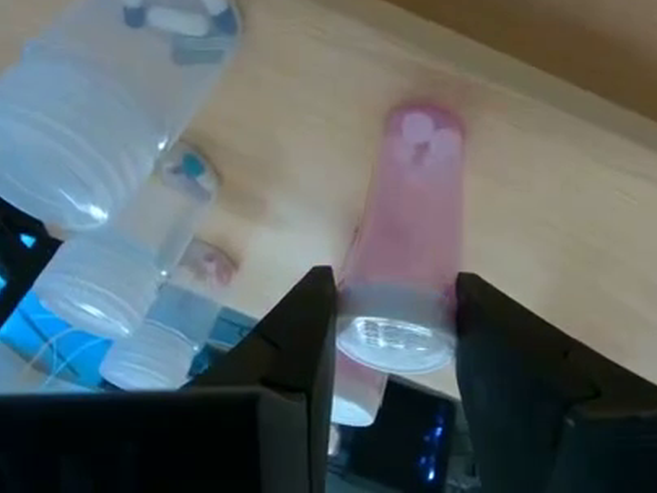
Query: Does the pink bottle seen at column 395, row 324 measure less than 1 centimeter from side to side? (yes/no)
Result: no
